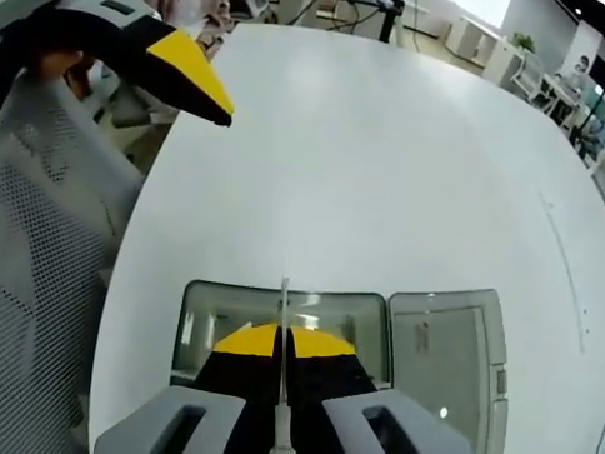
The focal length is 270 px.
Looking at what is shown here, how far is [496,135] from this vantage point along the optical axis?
0.380 metres

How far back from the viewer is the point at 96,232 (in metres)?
0.179

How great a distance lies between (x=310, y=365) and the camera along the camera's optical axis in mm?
78

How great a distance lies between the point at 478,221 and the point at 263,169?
0.244 m

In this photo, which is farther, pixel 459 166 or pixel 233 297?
pixel 459 166

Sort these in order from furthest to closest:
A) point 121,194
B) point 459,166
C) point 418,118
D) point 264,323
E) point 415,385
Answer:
1. point 418,118
2. point 459,166
3. point 121,194
4. point 264,323
5. point 415,385

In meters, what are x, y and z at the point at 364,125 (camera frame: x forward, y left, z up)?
(0.308, -0.079, 0.125)

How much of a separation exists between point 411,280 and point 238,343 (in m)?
0.166

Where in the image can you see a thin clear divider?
(284, 309)

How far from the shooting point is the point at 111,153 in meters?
0.184

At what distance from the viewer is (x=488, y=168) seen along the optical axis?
1.031 ft

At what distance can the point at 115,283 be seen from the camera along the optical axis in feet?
0.548

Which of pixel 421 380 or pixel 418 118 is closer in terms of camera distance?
pixel 421 380

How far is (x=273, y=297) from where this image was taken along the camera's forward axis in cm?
14.5

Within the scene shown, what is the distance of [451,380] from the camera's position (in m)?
0.141

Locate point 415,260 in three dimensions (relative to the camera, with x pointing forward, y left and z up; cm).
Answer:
(21.8, -10.0, -3.1)

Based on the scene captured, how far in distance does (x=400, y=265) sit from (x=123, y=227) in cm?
25.1

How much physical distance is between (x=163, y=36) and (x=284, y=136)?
7.99 inches
